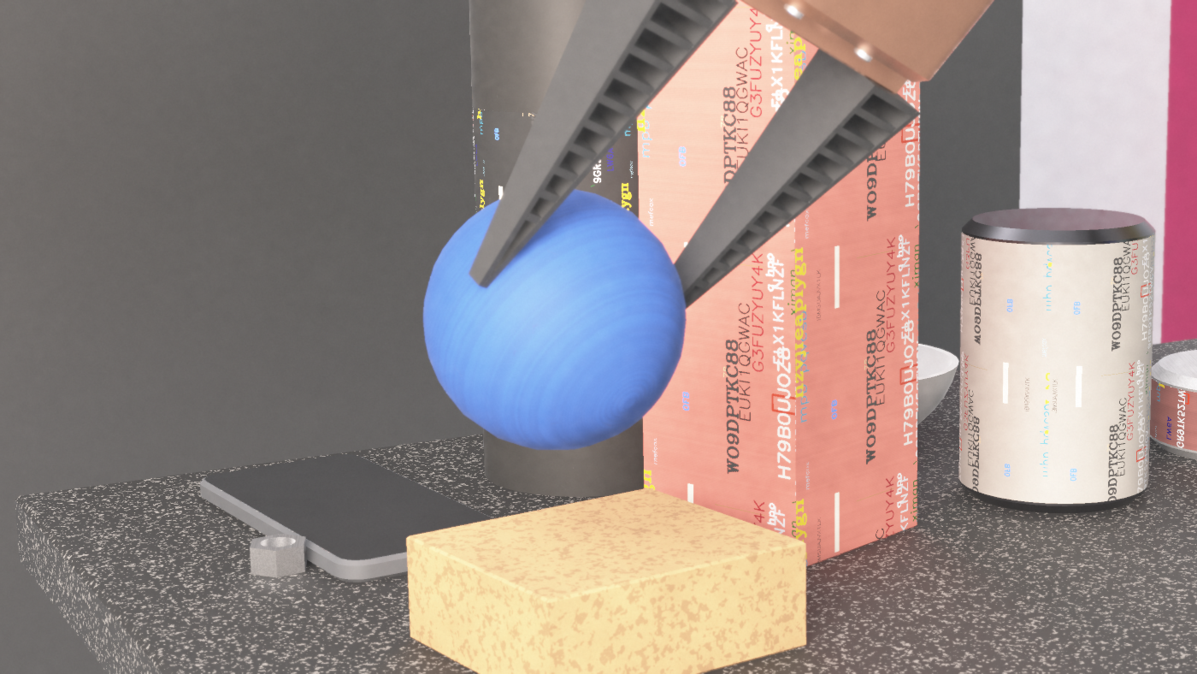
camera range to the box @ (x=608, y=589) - 60.9 cm
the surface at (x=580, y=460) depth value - 83.7 cm
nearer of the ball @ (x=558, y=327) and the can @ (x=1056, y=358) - The ball
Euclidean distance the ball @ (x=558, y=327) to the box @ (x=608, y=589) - 13.8 cm
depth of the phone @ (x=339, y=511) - 79.6 cm
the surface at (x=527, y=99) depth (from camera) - 81.4 cm
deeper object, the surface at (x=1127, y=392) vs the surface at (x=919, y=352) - The surface at (x=919, y=352)
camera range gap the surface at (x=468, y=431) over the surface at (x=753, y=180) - 61.9 cm
